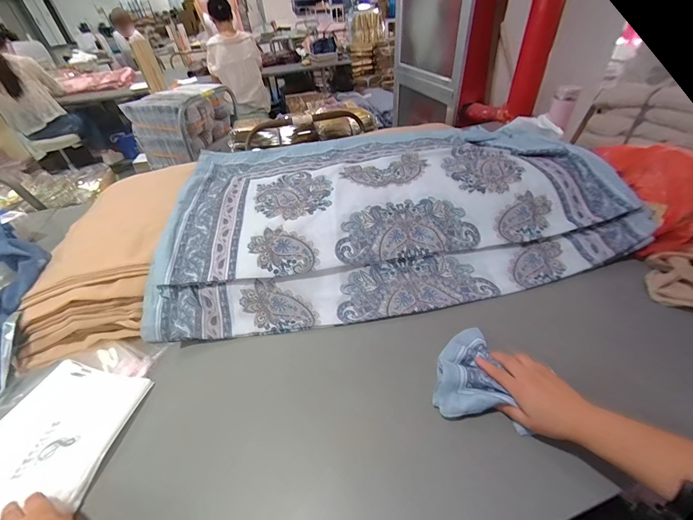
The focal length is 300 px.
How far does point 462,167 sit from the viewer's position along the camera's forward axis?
828 mm

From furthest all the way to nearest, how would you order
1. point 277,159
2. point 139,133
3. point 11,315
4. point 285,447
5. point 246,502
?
point 139,133
point 277,159
point 11,315
point 285,447
point 246,502

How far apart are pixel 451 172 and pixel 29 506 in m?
0.962

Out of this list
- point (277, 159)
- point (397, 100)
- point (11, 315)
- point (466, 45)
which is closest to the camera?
point (11, 315)

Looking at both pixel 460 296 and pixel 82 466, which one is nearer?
pixel 82 466

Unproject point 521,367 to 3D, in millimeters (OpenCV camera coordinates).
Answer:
(259, 160, 450)

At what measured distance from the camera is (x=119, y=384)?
519mm

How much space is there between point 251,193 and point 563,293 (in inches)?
31.93

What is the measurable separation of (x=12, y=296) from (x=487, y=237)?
99.7cm

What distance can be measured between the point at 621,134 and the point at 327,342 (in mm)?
1672

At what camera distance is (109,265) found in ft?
2.101

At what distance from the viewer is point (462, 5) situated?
1.355m

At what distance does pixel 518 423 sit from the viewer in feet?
1.425

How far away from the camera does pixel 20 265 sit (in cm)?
64.8

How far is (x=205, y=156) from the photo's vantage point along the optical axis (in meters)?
0.907

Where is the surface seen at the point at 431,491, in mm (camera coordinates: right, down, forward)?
(129, 353, 462)

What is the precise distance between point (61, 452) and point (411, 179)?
84.6cm

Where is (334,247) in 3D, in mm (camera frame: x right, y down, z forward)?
(-26, -26, 653)

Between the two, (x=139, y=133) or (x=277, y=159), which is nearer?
(x=277, y=159)

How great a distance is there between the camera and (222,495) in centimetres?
41.5

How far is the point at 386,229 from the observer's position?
687 millimetres

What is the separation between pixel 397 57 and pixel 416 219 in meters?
1.724

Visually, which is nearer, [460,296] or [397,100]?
[460,296]
